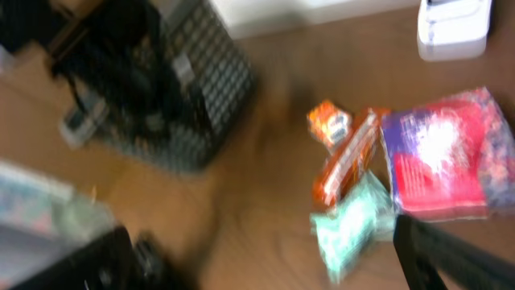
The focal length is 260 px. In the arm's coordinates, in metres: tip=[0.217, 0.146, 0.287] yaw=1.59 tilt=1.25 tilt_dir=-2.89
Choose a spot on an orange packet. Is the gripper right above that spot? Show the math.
Orange packet: at (346, 166)
Spot straight below the gripper: below the picture
Gap right in the picture ≈ -0.011 m
Gap up in the picture ≈ 0.209 m
Picture right, in the arm's axes = (cos(yaw), sin(yaw)) = (cos(1.59), sin(1.59)) = (-0.019, 1.000)
Picture up, in the arm's axes = (-sin(yaw), cos(yaw)) = (-1.000, -0.019)
Move = gap right × picture right + gap up × picture up = -0.011 × (-0.019, 1.000) + 0.209 × (-1.000, -0.019) = (-0.209, -0.015) m
Goal = tip + move = (0.217, 0.146) + (-0.209, -0.015) = (0.008, 0.131) m
Length of the move = √((-0.209)² + (-0.015)²) = 0.210 m
Lined up (within 0.02 m)? 0.210 ≥ 0.02, so no
